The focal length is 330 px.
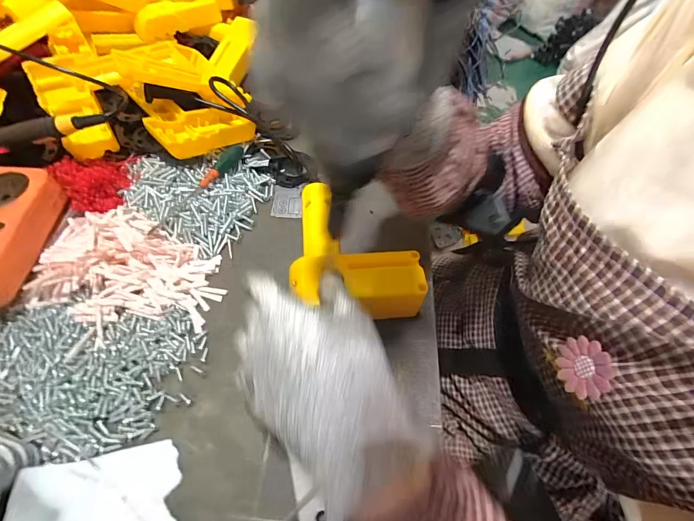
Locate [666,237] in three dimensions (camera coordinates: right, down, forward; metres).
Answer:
(0.183, -0.013, 0.188)

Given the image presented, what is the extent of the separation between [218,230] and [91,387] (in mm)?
171

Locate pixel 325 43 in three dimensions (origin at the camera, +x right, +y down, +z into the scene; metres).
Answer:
(-0.006, -0.059, 0.090)

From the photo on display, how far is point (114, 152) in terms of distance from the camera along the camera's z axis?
1.170 feet

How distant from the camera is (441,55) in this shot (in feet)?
0.453

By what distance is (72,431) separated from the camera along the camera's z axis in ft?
0.788

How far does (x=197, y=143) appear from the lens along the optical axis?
0.358 meters

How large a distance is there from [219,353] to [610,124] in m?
0.351

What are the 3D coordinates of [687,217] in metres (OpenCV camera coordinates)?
(0.189, -0.024, 0.183)

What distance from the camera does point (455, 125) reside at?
235mm

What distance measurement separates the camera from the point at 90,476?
0.228 meters

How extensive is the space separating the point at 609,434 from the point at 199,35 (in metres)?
0.644

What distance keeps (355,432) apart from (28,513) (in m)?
0.230

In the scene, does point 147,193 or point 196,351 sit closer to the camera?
point 196,351

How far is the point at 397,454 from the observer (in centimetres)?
14.6

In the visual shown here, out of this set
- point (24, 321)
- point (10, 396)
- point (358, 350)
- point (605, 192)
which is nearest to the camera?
point (358, 350)

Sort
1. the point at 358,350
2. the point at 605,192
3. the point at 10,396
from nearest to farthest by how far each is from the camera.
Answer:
the point at 358,350, the point at 605,192, the point at 10,396

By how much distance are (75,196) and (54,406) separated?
0.191 metres

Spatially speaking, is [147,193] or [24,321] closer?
[24,321]

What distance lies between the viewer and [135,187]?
34.2cm

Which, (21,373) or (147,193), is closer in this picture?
(21,373)

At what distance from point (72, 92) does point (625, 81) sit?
51.4 cm

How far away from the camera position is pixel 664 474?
188 millimetres
